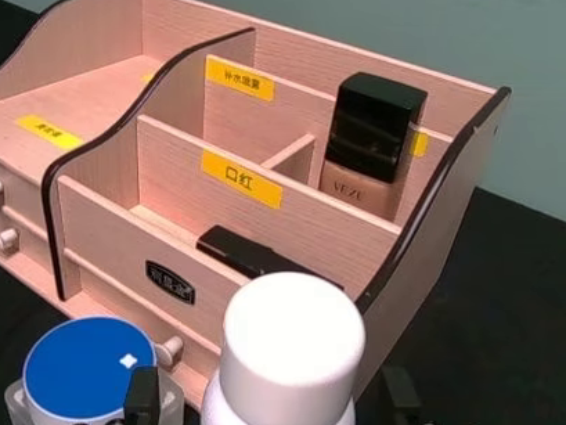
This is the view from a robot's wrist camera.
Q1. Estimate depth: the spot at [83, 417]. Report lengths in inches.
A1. 7.8 in

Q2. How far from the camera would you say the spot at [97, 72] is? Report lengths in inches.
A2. 15.4 in

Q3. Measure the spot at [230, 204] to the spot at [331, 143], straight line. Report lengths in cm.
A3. 6.0 cm

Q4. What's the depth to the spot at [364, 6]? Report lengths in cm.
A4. 48.6 cm

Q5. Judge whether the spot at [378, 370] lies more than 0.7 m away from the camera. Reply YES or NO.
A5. NO

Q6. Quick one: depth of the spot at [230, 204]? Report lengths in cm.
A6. 28.3 cm

